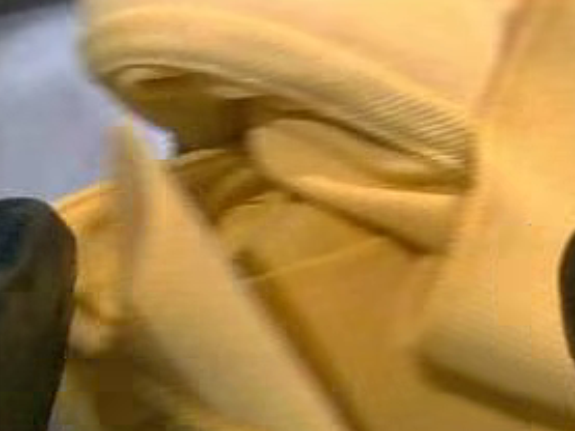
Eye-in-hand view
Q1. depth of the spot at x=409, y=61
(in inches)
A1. 6.5

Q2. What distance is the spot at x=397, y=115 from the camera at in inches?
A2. 6.3

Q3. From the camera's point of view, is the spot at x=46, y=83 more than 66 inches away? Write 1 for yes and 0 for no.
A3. 0

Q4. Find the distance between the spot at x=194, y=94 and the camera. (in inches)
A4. 6.8

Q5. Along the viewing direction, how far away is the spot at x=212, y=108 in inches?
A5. 6.9

